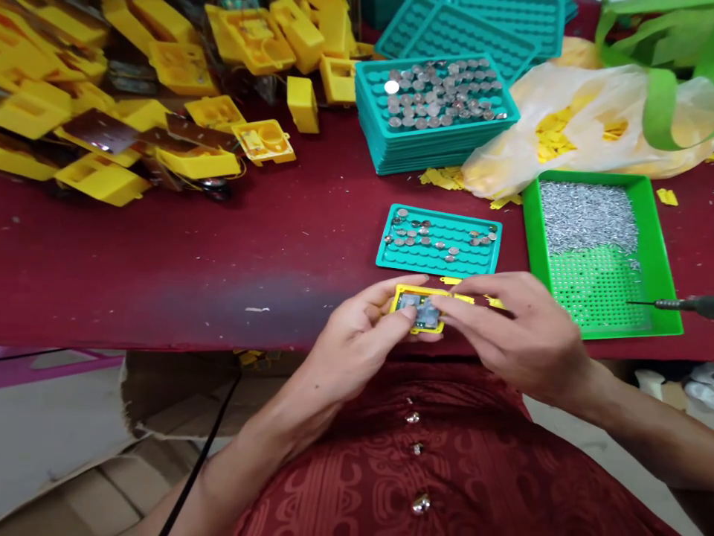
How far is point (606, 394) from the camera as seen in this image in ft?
0.405

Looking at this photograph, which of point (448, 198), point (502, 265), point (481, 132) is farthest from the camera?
point (448, 198)

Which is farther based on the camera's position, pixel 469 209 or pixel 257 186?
pixel 257 186

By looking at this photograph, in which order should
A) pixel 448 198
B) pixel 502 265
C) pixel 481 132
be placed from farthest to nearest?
pixel 448 198
pixel 502 265
pixel 481 132

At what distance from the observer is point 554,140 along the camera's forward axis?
10.45 inches

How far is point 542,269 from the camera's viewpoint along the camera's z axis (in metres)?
0.214

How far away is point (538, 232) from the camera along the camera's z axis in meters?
0.223

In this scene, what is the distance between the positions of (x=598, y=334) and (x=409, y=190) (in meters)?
0.301

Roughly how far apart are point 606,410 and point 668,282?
21.8 cm

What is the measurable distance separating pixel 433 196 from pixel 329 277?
170 mm

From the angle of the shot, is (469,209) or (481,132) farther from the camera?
(469,209)

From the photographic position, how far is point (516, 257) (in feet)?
0.811

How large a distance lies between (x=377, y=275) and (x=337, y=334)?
11.0cm

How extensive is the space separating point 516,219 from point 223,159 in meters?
0.314

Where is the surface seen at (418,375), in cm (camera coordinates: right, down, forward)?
(7.5, 17.3, 28.0)

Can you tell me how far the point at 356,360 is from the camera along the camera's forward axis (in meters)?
0.150

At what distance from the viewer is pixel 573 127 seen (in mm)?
245

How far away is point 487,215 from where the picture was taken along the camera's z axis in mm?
258

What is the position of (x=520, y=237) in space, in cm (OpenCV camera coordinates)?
(19.3, -4.9, 25.2)

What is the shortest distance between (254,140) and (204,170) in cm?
7.1

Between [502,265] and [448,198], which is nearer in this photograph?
[502,265]

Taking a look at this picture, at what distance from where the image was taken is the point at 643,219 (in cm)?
22.1

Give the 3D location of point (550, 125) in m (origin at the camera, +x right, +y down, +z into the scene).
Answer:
(0.246, -0.242, 0.265)
